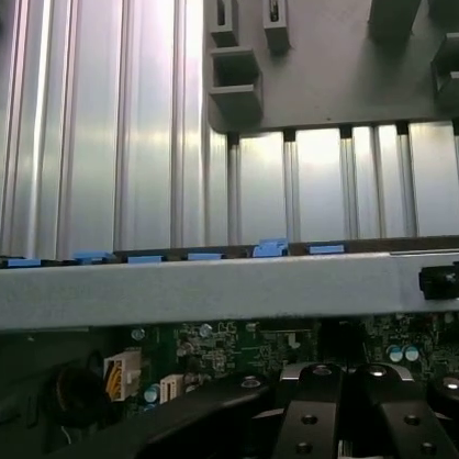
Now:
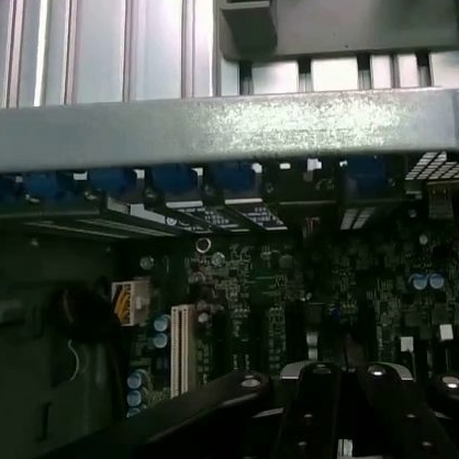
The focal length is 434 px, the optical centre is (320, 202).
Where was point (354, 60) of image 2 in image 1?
[336, 130]
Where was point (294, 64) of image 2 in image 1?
[280, 134]
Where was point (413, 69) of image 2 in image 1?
[393, 138]
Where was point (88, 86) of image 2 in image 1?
[83, 155]
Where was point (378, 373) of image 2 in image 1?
on the gripper
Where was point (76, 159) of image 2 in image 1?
[64, 320]
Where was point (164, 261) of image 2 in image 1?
[154, 332]
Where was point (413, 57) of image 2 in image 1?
[393, 127]
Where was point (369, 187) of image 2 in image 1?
hidden
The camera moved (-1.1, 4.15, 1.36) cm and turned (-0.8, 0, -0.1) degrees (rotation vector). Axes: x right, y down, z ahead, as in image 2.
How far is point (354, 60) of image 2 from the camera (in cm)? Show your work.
Same point in image 1: (336, 130)
Lens distortion: small
With the camera's turn undone = (336, 130) rotated by (0.8, 0, 0.1) degrees = (336, 124)
Parallax in y = 124 − 60 = 64 px
Pixels from centre = 124 − 202 = -78 px
Depth = (focal length × move down − pixels from centre × move ahead) ÷ parallax = (434 × 4.15 − (-78) × 1.36) ÷ 64 = (1801.1 − (-106.08)) ÷ 64 = 1907.18 ÷ 64 = 29.8 cm
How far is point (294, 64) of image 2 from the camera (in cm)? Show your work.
Same point in image 1: (280, 134)
Lens distortion: small
With the camera's turn undone = (280, 134) rotated by (0.8, 0, 0.1) degrees = (280, 128)
Parallax in y = 128 − 64 = 64 px
Pixels from centre = 128 − 202 = -74 px
Depth = (focal length × move down − pixels from centre × move ahead) ÷ parallax = (434 × 4.15 − (-74) × 1.36) ÷ 64 = (1801.1 − (-100.64)) ÷ 64 = 1901.74 ÷ 64 = 29.7 cm
